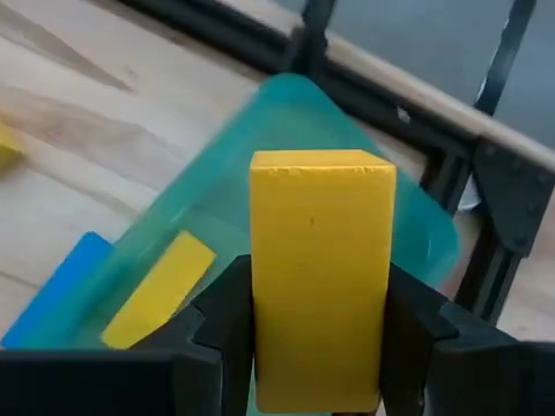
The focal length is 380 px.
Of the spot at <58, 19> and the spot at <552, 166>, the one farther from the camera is the spot at <552, 166>.
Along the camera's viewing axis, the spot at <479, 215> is 0.251m out.
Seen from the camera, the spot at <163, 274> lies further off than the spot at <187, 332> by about 0.148m.
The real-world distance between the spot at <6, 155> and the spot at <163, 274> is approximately 0.111m.
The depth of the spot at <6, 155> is 0.205m.
